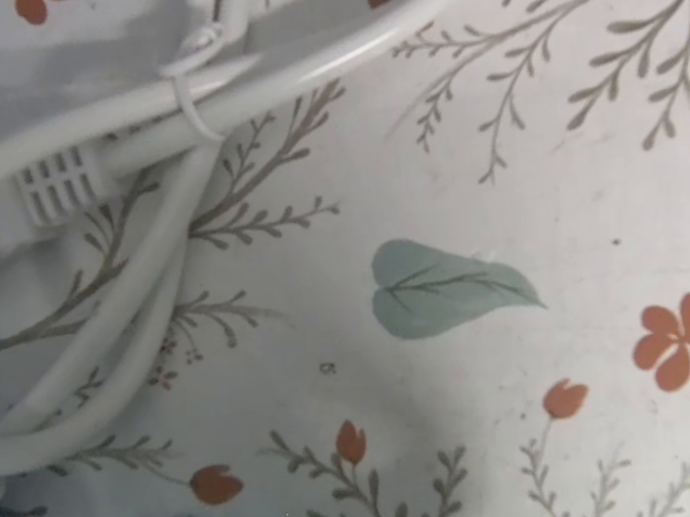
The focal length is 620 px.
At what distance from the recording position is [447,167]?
0.403 ft

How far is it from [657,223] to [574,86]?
2.9 cm

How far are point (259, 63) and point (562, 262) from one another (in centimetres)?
6.6

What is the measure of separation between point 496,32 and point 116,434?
10.5cm

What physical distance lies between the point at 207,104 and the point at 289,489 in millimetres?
70

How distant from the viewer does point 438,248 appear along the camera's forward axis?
12.2cm

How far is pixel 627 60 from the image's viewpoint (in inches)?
4.83

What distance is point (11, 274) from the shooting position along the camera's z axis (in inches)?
4.84

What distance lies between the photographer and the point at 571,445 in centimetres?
12.0

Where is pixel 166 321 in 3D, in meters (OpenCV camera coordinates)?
(-0.034, 0.012, 0.119)

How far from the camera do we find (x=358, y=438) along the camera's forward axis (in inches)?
4.76

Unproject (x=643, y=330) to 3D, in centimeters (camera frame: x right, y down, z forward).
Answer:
(5.7, 1.3, 12.1)

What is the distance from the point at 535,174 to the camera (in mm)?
122

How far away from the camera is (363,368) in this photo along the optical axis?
4.79 inches

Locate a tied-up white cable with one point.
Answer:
(212, 51)
